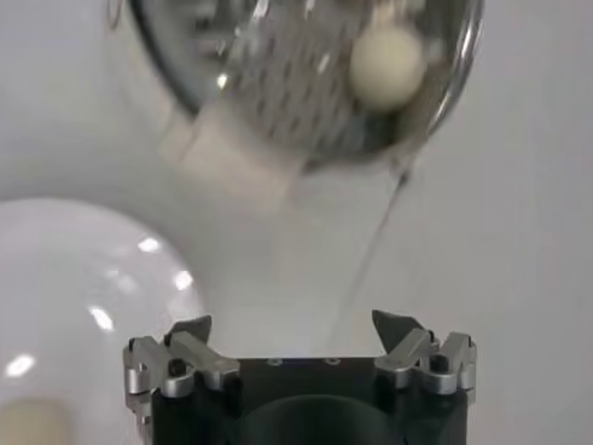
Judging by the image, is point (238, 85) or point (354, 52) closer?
point (238, 85)

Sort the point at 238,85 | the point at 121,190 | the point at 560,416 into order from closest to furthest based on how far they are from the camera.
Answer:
the point at 238,85 → the point at 121,190 → the point at 560,416

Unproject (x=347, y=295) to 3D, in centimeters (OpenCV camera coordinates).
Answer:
(7.6, 11.0, 60.3)

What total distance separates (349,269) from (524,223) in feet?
0.779

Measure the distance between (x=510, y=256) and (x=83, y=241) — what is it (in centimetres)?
50.6

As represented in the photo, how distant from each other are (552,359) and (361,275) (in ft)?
0.858

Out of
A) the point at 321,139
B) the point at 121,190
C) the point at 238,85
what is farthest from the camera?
the point at 121,190

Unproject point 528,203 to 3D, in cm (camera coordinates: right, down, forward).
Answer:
(29.6, -2.4, 52.2)

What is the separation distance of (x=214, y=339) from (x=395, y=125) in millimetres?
326

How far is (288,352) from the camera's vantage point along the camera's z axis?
1.821ft

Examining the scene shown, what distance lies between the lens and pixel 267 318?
0.529m

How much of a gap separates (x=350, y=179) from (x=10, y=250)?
42.4cm

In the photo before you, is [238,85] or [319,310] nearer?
[238,85]

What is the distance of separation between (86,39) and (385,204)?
1.481 feet

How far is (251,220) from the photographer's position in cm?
50.2

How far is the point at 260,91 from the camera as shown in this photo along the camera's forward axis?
0.327 meters

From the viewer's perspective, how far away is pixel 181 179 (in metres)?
0.447

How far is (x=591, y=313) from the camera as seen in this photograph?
1.667 feet

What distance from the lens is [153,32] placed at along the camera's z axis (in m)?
0.273

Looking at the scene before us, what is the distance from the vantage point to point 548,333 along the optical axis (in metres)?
0.504

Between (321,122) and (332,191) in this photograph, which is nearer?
(321,122)

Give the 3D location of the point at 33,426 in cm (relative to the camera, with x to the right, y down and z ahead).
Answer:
(-26.7, 20.6, 38.2)

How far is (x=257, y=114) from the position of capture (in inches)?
12.96
